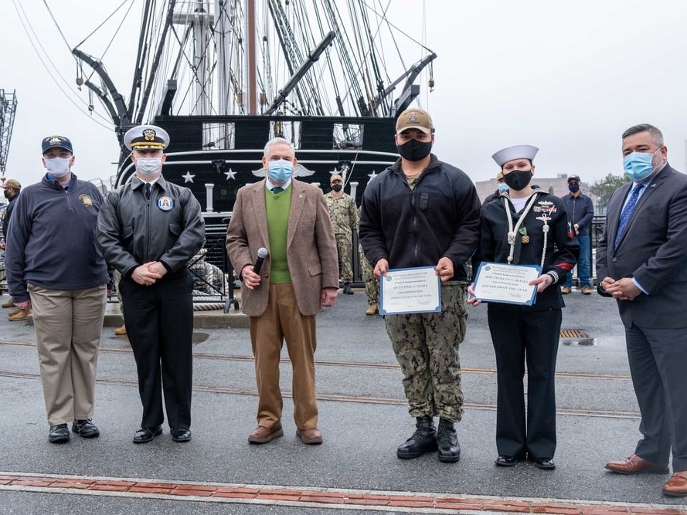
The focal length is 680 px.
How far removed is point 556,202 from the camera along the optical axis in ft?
13.8

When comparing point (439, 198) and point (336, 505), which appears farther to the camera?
point (439, 198)

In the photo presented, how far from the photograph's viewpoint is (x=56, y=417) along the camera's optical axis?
494cm

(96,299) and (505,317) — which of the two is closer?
(505,317)

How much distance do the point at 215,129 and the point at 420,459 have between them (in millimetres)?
16913

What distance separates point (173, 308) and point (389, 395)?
2.10 metres

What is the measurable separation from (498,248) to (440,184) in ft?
1.81

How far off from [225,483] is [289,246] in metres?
1.65

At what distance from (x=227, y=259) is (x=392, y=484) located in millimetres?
7864

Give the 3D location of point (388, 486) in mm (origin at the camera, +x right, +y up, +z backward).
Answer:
(260, -1326, -3932)

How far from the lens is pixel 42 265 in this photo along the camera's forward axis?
501 centimetres

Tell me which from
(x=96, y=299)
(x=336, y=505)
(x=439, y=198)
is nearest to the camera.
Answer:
(x=336, y=505)

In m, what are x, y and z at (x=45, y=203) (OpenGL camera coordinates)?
(-2.21, 0.40, -5.06)

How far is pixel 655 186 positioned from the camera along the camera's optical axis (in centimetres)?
395

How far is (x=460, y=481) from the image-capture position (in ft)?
13.1

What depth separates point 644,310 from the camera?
3.95m

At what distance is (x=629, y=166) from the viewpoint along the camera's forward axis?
3.98 metres

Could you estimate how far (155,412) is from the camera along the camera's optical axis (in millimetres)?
4897

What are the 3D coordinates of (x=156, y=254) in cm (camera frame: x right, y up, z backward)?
(-133, 2, -487)

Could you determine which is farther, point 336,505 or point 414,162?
point 414,162

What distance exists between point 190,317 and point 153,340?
1.02ft

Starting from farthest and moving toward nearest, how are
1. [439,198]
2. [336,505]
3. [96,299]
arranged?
[96,299]
[439,198]
[336,505]

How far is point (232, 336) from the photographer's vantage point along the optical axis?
9.02 metres
